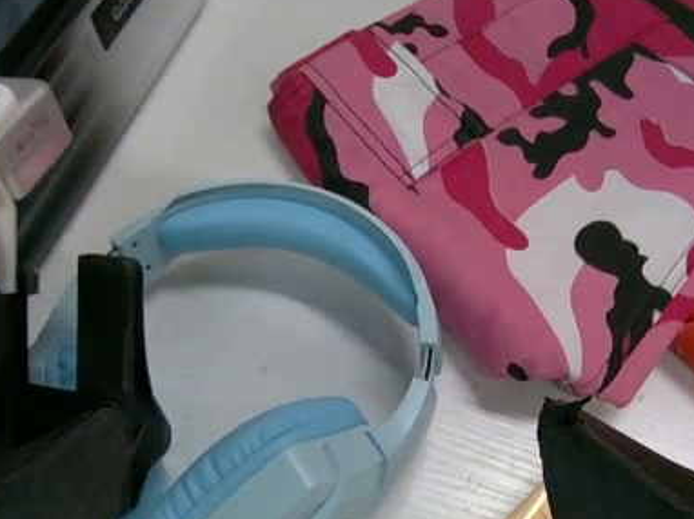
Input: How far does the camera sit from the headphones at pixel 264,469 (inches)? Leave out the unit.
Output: 11.0
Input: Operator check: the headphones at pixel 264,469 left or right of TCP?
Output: left
